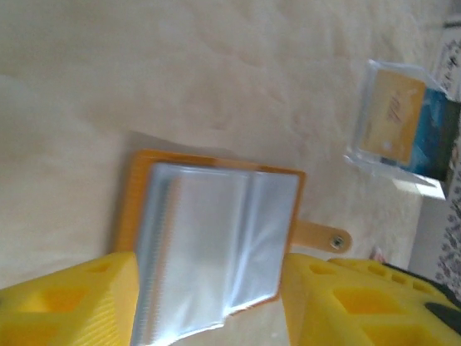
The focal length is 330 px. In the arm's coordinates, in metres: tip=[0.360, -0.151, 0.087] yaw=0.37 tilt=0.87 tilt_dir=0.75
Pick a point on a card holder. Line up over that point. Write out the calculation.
Card holder: at (213, 238)
Spot straight below the gripper: (90, 210)
Gap right in the picture ≈ 0.064 m
Gap up in the picture ≈ -0.030 m
Picture right, in the arm's axes = (cos(yaw), sin(yaw)) = (cos(0.37), sin(0.37)) = (0.932, 0.362)
Picture up, in the arm's axes = (-sin(yaw), cos(yaw)) = (-0.362, 0.932)
Move = gap right · picture right + gap up · picture up = 0.064 · (0.932, 0.362) + (-0.030) · (-0.362, 0.932) = (0.071, -0.005) m
Target = tip + move = (0.360, -0.151) + (0.071, -0.005) = (0.431, -0.156) m
Distance to move = √(0.071² + (-0.005)²) = 0.071 m
Lined up before moving (within 0.02 m)? 0.071 ≥ 0.02, so no
